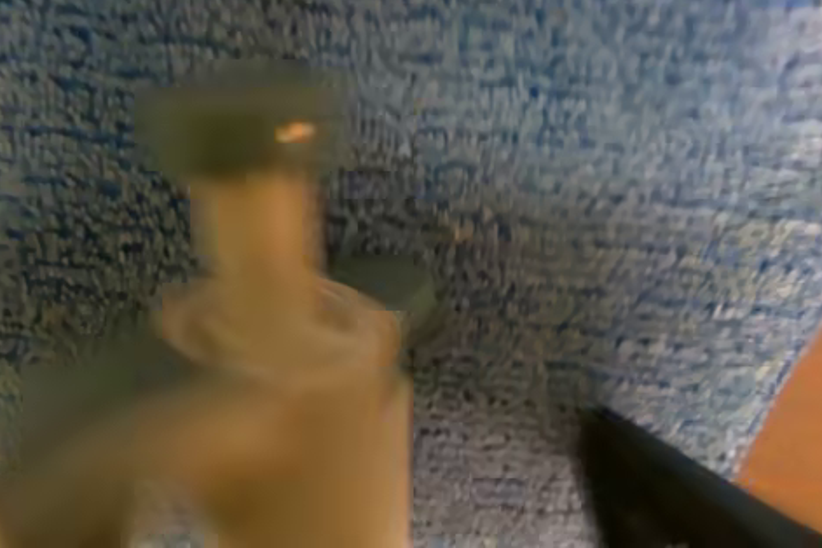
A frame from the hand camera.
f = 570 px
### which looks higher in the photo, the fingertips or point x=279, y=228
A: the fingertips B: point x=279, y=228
B

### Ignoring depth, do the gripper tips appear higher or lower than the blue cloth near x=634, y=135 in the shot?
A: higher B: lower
B

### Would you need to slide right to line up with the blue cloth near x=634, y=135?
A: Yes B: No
A

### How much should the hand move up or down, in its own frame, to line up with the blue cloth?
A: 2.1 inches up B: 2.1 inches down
A

